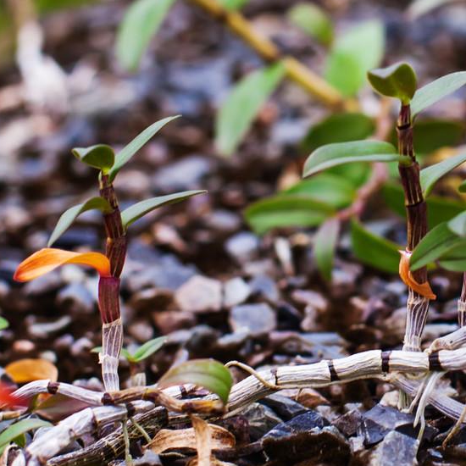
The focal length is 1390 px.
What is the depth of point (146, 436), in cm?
25.2
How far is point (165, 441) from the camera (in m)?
0.256
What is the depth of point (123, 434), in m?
0.254
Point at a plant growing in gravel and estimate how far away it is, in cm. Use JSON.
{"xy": [113, 241], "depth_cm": 24.6}
